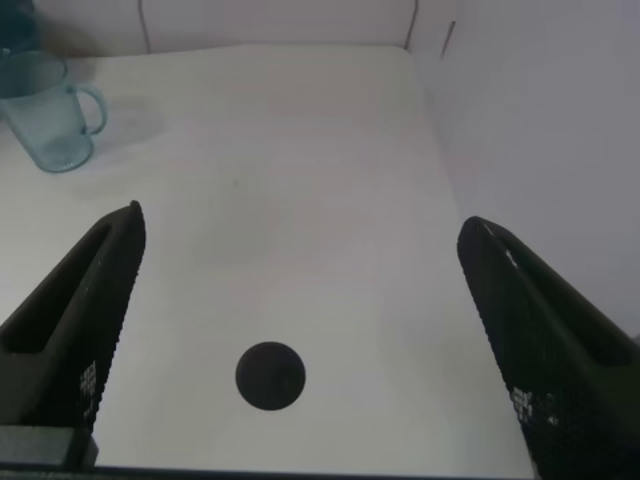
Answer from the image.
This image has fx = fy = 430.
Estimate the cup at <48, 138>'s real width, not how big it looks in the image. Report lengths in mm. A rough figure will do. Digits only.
85
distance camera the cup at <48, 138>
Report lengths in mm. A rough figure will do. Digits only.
466
